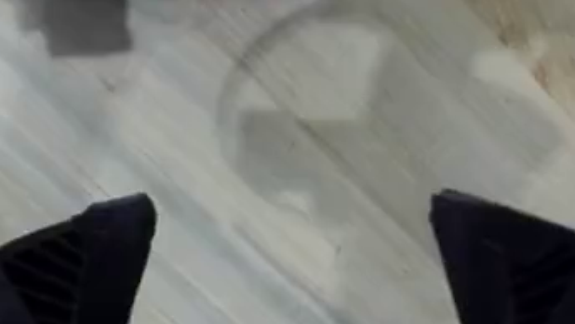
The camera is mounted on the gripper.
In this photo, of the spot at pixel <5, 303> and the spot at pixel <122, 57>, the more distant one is the spot at pixel <122, 57>.
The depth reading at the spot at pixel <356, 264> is 45.5 cm.
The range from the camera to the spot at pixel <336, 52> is 41.3 cm.
